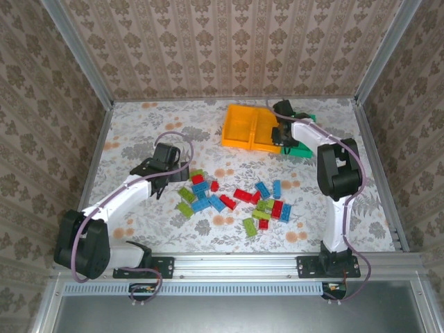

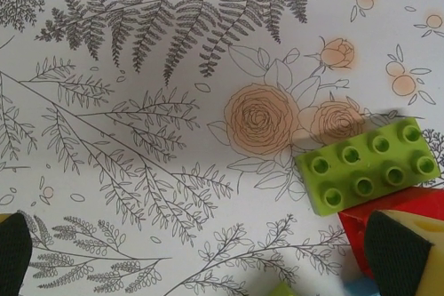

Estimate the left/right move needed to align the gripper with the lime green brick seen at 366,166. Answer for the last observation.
86mm to the right.
